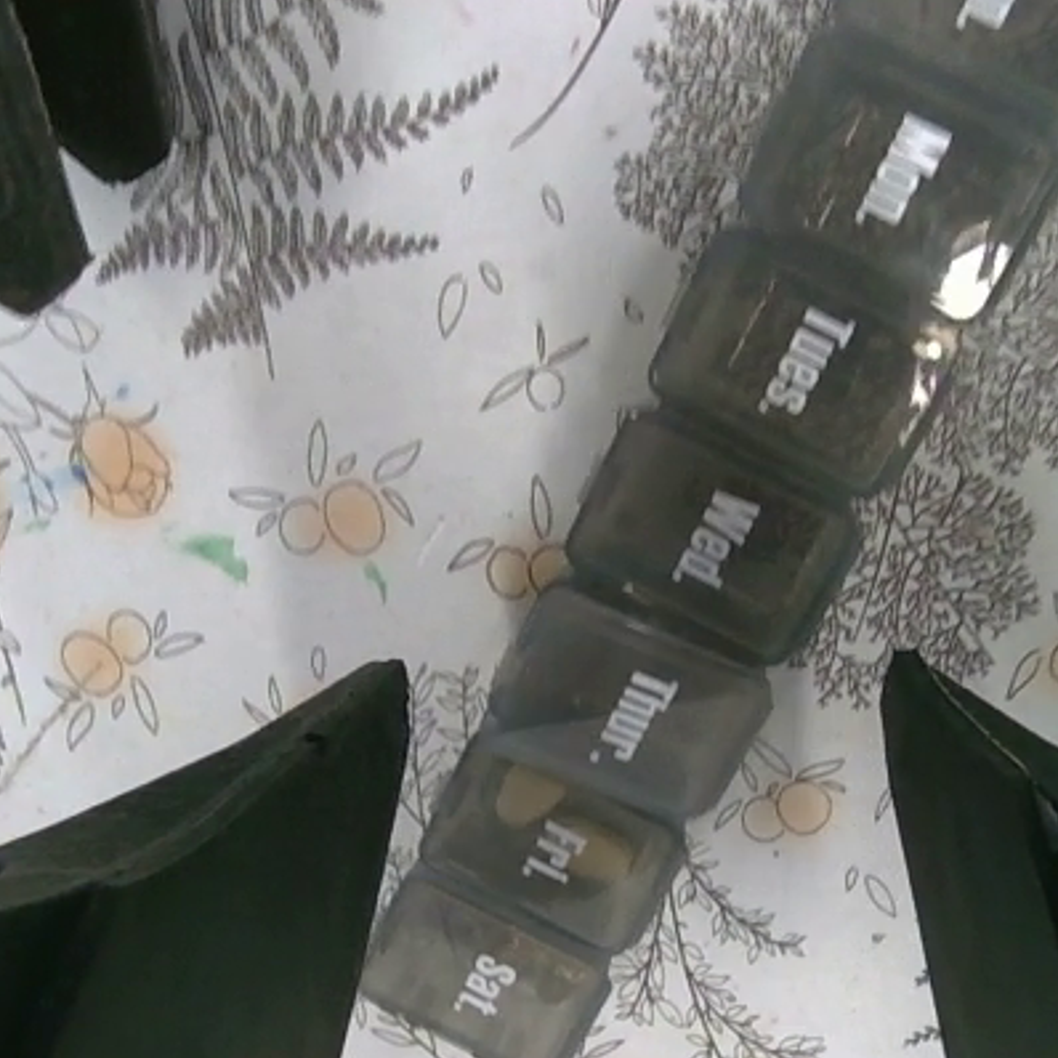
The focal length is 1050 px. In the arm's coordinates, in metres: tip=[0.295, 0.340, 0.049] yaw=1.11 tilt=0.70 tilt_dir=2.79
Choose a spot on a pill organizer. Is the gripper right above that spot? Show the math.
Pill organizer: at (992, 19)
Where the gripper would land: (650, 670)
Gap right in the image ≈ 0.043 m
Gap up in the image ≈ 0.088 m
Image right, in the arm's axes = (cos(yaw), sin(yaw)) = (cos(1.11), sin(1.11)) = (0.445, 0.896)
Image up, in the arm's axes = (-sin(yaw), cos(yaw)) = (-0.896, 0.445)
Move = gap right × image right + gap up × image up = 0.043 × (0.445, 0.896) + 0.088 × (-0.896, 0.445) = (-0.060, 0.078) m
Goal = tip + move = (0.295, 0.340) + (-0.060, 0.078) = (0.235, 0.418) m
Length of the move = √((-0.060)² + 0.078²) = 0.098 m
Lined up (within 0.02 m)? 0.098 ≥ 0.02, so no
